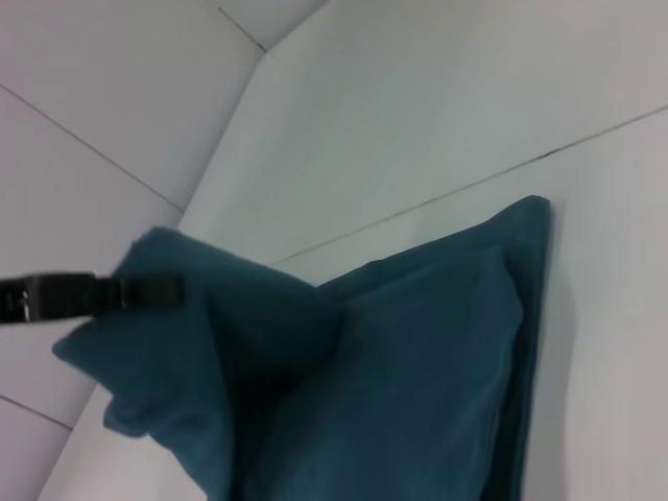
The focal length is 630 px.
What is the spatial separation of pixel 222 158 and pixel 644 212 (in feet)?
2.686

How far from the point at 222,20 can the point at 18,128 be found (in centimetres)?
43.3

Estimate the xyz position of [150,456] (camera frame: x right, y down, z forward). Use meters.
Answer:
(-0.192, 0.206, 0.646)

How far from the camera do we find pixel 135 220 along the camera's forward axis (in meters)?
1.015

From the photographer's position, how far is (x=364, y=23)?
0.899 m

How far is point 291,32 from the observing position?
3.871 ft

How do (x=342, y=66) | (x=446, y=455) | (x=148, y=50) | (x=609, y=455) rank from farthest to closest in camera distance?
(x=148, y=50), (x=342, y=66), (x=446, y=455), (x=609, y=455)

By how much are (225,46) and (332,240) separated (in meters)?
0.705

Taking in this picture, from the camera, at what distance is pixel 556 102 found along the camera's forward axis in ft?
1.541

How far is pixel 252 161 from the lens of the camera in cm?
94.2

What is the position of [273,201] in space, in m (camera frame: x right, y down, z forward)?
(-0.082, -0.064, 0.785)

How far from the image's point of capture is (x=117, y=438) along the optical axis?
740 mm

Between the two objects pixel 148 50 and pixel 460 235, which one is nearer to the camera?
pixel 460 235

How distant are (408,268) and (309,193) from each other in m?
0.258

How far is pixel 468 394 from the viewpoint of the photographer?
0.356m

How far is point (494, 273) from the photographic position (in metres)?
0.395

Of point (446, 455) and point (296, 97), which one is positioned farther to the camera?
point (296, 97)

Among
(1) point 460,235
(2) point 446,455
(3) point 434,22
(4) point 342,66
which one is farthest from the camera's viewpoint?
(4) point 342,66

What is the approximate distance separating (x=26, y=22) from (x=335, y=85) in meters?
0.483

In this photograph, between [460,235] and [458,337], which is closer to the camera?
[458,337]

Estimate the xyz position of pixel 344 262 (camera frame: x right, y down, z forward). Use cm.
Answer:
(0.4, 0.8, 57.2)

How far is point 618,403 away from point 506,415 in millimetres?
61

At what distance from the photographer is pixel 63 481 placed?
792mm
